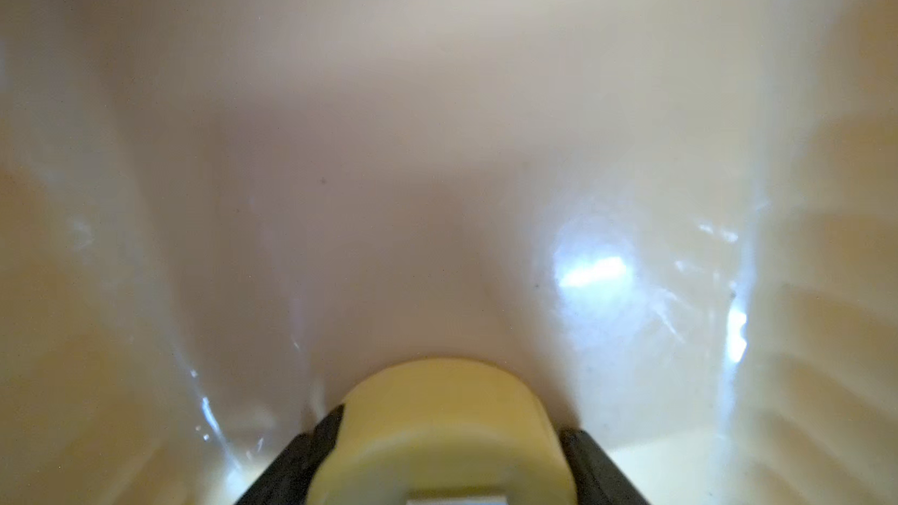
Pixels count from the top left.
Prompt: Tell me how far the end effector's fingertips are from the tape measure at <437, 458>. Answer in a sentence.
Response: The Euclidean distance from the gripper fingertips to the tape measure at <437, 458> is 33 millimetres.

